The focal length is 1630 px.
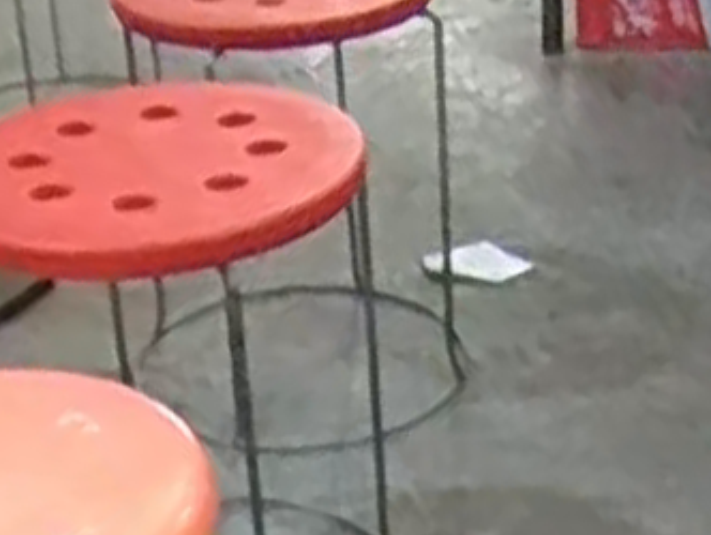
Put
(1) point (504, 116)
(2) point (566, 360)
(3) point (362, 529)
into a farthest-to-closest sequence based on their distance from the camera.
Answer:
(1) point (504, 116) > (2) point (566, 360) > (3) point (362, 529)

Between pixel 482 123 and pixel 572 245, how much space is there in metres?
0.478

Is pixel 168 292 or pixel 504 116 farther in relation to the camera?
pixel 504 116

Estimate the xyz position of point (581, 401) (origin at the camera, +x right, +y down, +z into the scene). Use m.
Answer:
(0.228, 0.135, 1.644)

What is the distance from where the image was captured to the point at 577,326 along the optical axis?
1785mm

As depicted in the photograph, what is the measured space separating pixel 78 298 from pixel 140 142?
685mm

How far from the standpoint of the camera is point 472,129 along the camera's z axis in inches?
94.74

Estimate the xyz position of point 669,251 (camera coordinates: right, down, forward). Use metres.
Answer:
(0.383, -0.019, 1.999)

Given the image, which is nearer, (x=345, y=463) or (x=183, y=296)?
(x=345, y=463)

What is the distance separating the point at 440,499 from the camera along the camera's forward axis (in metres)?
1.497

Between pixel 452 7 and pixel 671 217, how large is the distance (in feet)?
3.208

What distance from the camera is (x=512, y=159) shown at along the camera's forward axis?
7.693 feet

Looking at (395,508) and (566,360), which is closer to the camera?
(395,508)

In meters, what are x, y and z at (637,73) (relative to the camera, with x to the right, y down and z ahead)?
(0.426, -0.292, 2.502)

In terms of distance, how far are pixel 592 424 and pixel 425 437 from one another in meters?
0.168

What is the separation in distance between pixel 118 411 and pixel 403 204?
1225 millimetres

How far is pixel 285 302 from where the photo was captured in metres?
1.807

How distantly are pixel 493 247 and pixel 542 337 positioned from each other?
0.213 meters

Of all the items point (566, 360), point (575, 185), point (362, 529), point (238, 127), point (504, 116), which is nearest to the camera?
point (238, 127)

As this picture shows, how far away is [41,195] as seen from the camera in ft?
3.735

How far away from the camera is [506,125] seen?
2455mm

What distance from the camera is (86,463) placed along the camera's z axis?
3.200ft

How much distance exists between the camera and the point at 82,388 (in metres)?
1.036
